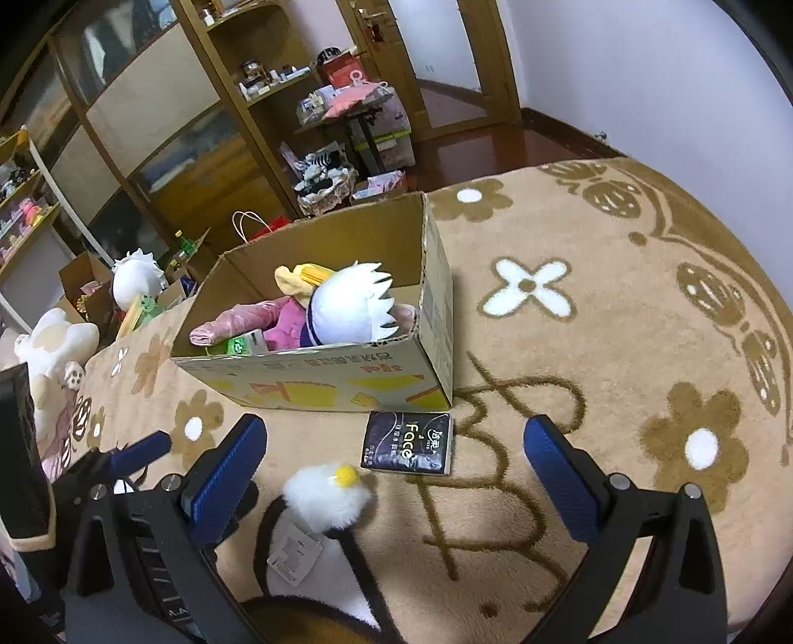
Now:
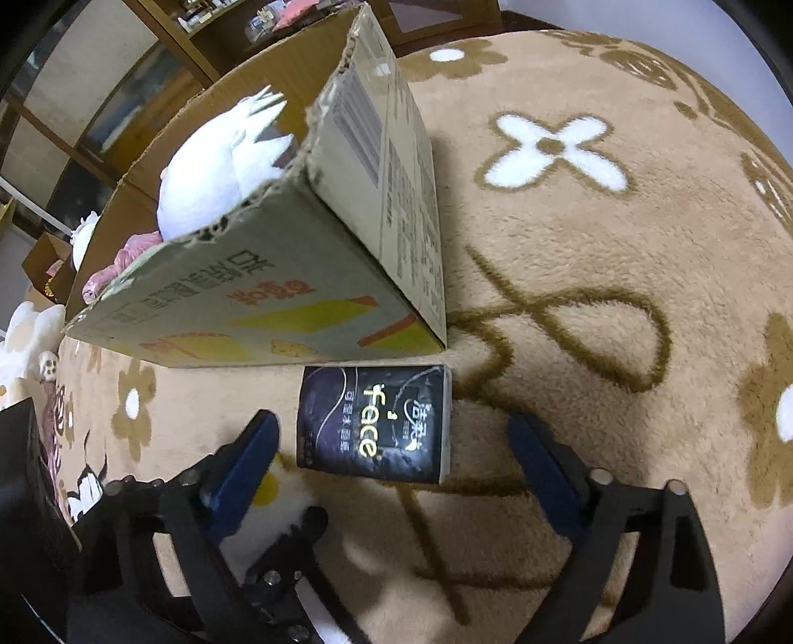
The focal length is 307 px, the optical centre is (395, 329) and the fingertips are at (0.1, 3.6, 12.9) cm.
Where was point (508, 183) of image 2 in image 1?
[496, 312]
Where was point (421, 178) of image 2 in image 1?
[446, 312]
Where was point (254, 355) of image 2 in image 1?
[334, 403]
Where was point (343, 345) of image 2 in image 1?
[396, 400]
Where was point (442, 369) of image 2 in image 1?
[448, 416]
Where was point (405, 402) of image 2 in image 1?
[428, 431]
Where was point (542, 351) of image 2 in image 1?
[503, 410]
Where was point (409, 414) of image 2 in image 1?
[430, 436]
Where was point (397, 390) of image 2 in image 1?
[424, 424]
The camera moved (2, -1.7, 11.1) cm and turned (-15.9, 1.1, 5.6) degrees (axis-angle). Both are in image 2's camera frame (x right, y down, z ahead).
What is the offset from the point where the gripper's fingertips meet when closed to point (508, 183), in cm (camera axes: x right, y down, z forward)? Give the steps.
Same point in image 1: (496, 312)
Lens distortion: too large to triangulate
Depth ~ 14.7 cm
Right of the camera ~ 6.2 cm
Down from the camera ~ -8.0 cm
From the fingertips = (right, down, depth) - fingertips = (6.2, -8.0, 14.7) - (0.1, 3.6, 12.9) = (6.1, -11.6, 1.8) cm
Is that point where the fingertips would close? no
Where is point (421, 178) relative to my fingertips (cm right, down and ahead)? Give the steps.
Same point in image 1: (446, 312)
Lens distortion: too large to triangulate
Depth ~ 11.8 cm
Right of the camera ~ 1.1 cm
Down from the camera ~ -6.4 cm
From the fingertips = (right, down, depth) - fingertips = (1.1, -6.4, 11.8) - (0.1, 3.6, 12.9) = (1.0, -10.0, -1.1) cm
Is that point where the fingertips would close? no
